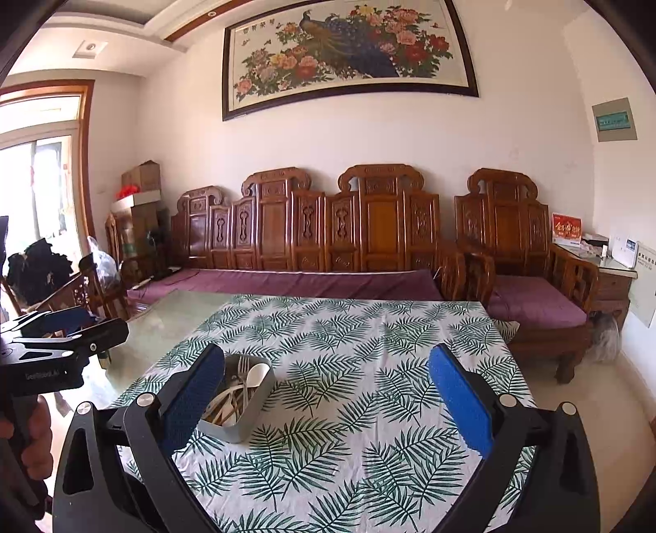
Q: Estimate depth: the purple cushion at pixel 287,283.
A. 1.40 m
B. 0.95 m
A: A
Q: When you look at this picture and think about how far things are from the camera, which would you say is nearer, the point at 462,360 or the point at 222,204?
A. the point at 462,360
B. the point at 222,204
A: A
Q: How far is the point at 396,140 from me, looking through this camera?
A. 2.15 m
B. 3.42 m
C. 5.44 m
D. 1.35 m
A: D
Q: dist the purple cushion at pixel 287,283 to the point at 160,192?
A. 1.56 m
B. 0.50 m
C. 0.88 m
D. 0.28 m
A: A
